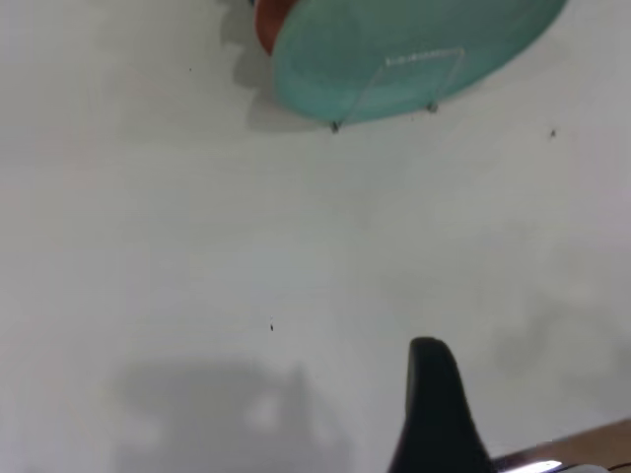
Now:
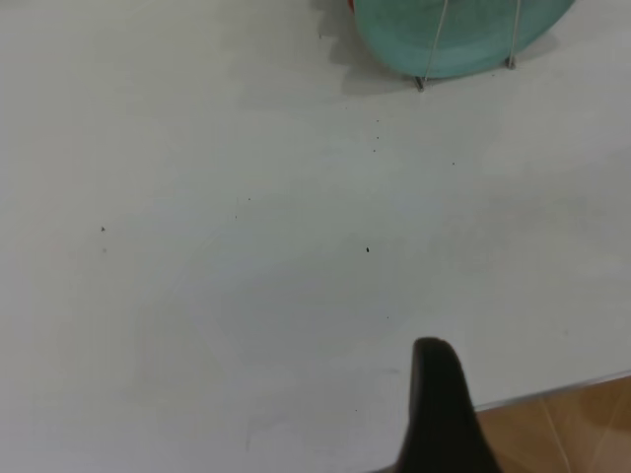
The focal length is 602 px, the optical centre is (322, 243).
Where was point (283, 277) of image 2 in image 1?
[180, 359]
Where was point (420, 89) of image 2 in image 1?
[335, 130]
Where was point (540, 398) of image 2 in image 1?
out of view
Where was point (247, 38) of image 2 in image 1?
[132, 38]
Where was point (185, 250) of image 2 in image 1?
[65, 326]
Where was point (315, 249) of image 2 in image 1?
[215, 326]
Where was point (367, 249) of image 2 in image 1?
[271, 327]
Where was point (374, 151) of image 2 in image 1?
[282, 206]
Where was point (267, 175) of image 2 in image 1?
[160, 232]
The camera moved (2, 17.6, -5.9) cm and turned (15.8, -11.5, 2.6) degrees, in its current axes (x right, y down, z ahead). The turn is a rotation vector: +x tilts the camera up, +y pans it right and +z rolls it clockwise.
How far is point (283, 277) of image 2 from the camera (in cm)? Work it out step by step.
Same point in image 1: (180, 359)
Lens distortion: small
Without the rotation = (180, 359) rotated by (-15.8, 11.5, -2.6) degrees = (306, 545)
Disparity in y = 545 − 277 = 268 px
Pixels from centre = 545 − 243 = 302 px
Depth = (focal length × move down − pixels from centre × move ahead) ÷ disparity = (602 × 17.6 − 302 × (-5.9)) ÷ 268 = (10595.2 − (-1781.8)) ÷ 268 = 12377 ÷ 268 = 46.2 cm
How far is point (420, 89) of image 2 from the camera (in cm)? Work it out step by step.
Same point in image 1: (335, 130)
Lens distortion: small
Without the rotation = (335, 130) rotated by (-15.8, 11.5, -2.6) degrees = (456, 294)
Disparity in y = 294 − 89 = 205 px
Pixels from centre = 294 − 243 = 51 px
Depth = (focal length × move down − pixels from centre × move ahead) ÷ disparity = (602 × 17.6 − 51 × (-5.9)) ÷ 205 = (10595.2 − (-300.9)) ÷ 205 = 10896.1 ÷ 205 = 53.2 cm
